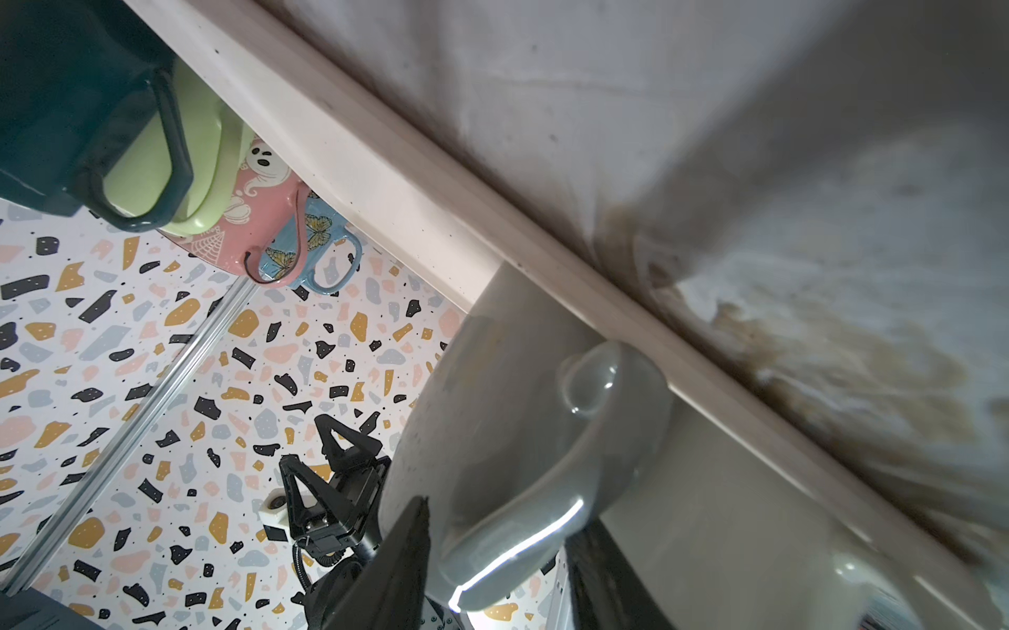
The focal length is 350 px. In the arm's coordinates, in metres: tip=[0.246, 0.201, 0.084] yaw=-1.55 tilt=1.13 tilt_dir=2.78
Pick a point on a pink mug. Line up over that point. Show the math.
Pink mug: pixel (271, 191)
Going straight down, the gripper lands at: (630, 317)
Offset right in the image ≈ -0.266 m
Offset up in the image ≈ -0.211 m (as if seen from straight overhead; perspective puts the point's pixel above the landing spot)
Image right, in the arm's axes = (cos(yaw), sin(yaw)) = (cos(-1.55), sin(-1.55)) = (0.021, -1.000)
Image up, in the arm's axes = (-sin(yaw), cos(yaw)) = (1.000, 0.021)
Move = offset right × image right + offset up × image up = -0.266 × (0.021, -1.000) + (-0.211) × (1.000, 0.021) = (-0.217, 0.262) m
Target = tip + move = (0.246, 0.201) + (-0.217, 0.262) = (0.029, 0.463) m
Distance to move = √((-0.217)² + 0.262²) = 0.340 m
Lined up already (within 0.02 m)? 0.340 ≥ 0.02, so no
